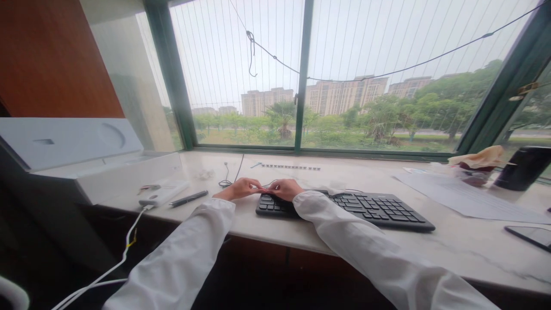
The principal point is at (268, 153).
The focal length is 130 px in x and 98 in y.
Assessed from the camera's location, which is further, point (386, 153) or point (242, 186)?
point (386, 153)

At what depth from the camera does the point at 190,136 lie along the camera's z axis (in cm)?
116.4

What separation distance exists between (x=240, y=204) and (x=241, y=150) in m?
0.799

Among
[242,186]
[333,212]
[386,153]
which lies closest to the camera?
[333,212]

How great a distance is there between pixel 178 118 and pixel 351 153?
135.5 cm

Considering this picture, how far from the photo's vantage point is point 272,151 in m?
1.090

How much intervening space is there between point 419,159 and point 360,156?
31.9 cm

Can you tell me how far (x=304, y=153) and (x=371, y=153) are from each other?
1.419ft

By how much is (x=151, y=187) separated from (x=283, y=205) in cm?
53.8

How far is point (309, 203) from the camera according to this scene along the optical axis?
31.8 centimetres

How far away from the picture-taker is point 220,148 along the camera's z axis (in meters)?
1.185

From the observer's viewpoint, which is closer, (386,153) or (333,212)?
(333,212)

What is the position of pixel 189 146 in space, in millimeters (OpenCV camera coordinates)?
(-720, -90, 1211)

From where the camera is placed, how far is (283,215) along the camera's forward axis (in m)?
0.355

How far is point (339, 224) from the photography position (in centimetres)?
26.0

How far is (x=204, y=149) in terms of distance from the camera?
4.031 feet

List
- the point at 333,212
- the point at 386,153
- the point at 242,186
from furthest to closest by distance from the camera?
the point at 386,153 > the point at 242,186 > the point at 333,212

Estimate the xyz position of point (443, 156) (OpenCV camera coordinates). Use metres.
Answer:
(1.022, 0.014, 0.773)

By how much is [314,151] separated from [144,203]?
90.0 cm

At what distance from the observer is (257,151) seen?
3.773ft

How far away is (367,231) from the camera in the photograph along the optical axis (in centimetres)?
24.4

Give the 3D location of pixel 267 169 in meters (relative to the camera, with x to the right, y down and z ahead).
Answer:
(-0.007, 0.107, 0.710)
